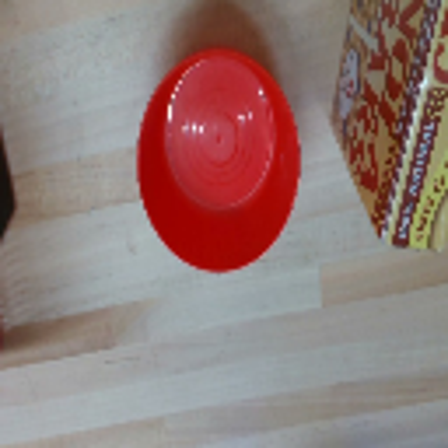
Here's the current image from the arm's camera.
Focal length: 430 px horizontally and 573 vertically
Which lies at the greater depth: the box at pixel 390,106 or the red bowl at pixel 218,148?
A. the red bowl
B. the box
A
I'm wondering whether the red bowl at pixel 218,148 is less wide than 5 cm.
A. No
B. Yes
A
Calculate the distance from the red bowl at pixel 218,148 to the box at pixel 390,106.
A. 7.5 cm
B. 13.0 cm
B
